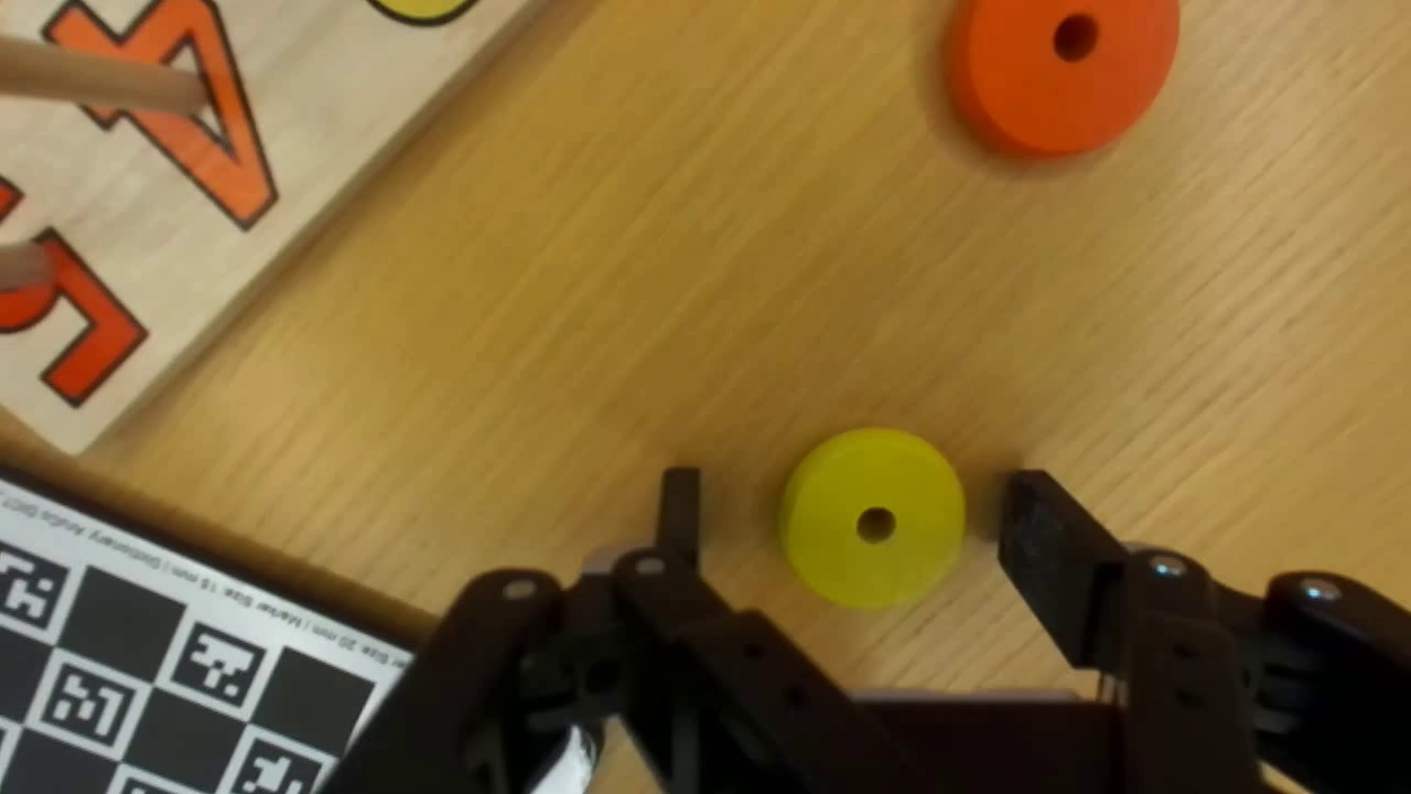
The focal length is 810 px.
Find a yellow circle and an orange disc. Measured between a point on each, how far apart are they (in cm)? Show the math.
Yellow circle: at (874, 497), depth ≈ 15.6 cm
Orange disc: at (1061, 62), depth ≈ 13.4 cm
Offset in the image plane ≈ 7.9 cm
Depth offset = 15.6 - 13.4 = 2.2 cm
Straight-line distance = √(offset in the image plane² + depth offset²) = √(7.9² + 2.2²) = 8.2 cm
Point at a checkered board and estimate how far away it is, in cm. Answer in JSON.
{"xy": [189, 687], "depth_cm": 16.5}
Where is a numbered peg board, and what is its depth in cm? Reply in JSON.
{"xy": [163, 202], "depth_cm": 13.5}
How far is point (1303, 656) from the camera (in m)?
0.11
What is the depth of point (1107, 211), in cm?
15.2
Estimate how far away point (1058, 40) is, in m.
0.14
